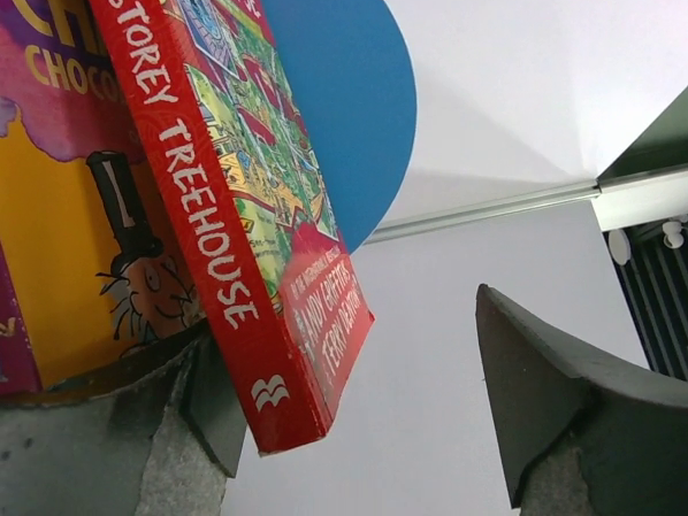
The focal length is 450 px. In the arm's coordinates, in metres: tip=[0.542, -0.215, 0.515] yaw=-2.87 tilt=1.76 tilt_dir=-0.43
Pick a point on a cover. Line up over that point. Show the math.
Cover: at (100, 286)
Spot straight below the gripper: (335, 306)
Error right in the picture ≈ -0.023 m
Error up in the picture ≈ -0.041 m, after correcting for the viewing angle (in raw pixels, the point is above the landing spot)
Picture right, in the arm's axes = (cos(yaw), sin(yaw)) = (cos(-2.87), sin(-2.87)) = (-0.963, -0.268)
Picture up, in the arm's axes = (-sin(yaw), cos(yaw)) = (0.268, -0.963)
Move = error right * picture right + error up * picture up = -0.023 * (-0.963, -0.268) + (-0.041) * (0.268, -0.963) = (0.011, 0.046) m
New position = tip + move = (0.542, -0.215) + (0.011, 0.046) = (0.553, -0.169) m
Distance to move = sqrt(0.011^2 + 0.046^2) = 0.047 m
Lined up before moving (within 0.02 m)? 0.047 >= 0.02, so no
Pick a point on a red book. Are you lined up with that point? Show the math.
Red book: at (185, 28)
Spot straight below the gripper: (335, 306)
Error right in the picture ≈ -0.078 m
Error up in the picture ≈ -0.044 m, after correcting for the viewing angle (in raw pixels, the point is above the landing spot)
Picture right, in the arm's axes = (cos(yaw), sin(yaw)) = (cos(-2.87), sin(-2.87)) = (-0.963, -0.268)
Picture up, in the arm's axes = (-sin(yaw), cos(yaw)) = (0.268, -0.963)
Move = error right * picture right + error up * picture up = -0.078 * (-0.963, -0.268) + (-0.044) * (0.268, -0.963) = (0.063, 0.063) m
New position = tip + move = (0.542, -0.215) + (0.063, 0.063) = (0.605, -0.152) m
Distance to move = sqrt(0.063^2 + 0.063^2) = 0.089 m
Lined up (within 0.02 m)? 0.089 >= 0.02, so no
